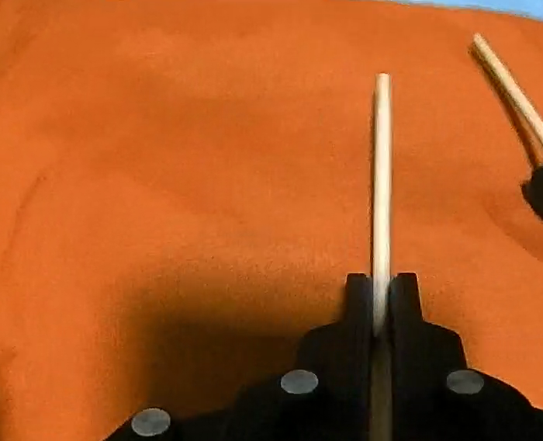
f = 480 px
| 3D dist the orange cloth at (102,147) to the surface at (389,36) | 11 centimeters |
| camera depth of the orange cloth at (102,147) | 14 centimeters |
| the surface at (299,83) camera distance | 16 centimeters |
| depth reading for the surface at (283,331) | 13 centimeters |
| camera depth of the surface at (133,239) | 13 centimeters |
